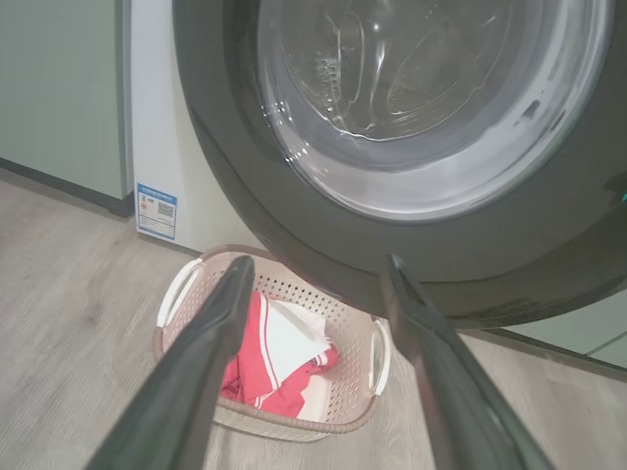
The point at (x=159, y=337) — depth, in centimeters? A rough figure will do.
Seen from the camera, the point at (x=159, y=337) lies at a depth of 38 centimeters.

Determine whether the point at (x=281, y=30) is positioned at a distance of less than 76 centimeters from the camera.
yes

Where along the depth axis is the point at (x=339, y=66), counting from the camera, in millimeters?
The point at (x=339, y=66) lies at roughly 424 millimeters from the camera.

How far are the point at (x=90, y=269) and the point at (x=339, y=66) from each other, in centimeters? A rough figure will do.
The estimated distance from the point at (x=339, y=66) to the point at (x=90, y=269) is 55 centimeters.

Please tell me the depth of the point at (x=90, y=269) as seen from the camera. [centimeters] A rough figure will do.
The estimated depth of the point at (x=90, y=269) from the camera is 59 centimeters.

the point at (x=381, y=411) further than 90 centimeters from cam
no

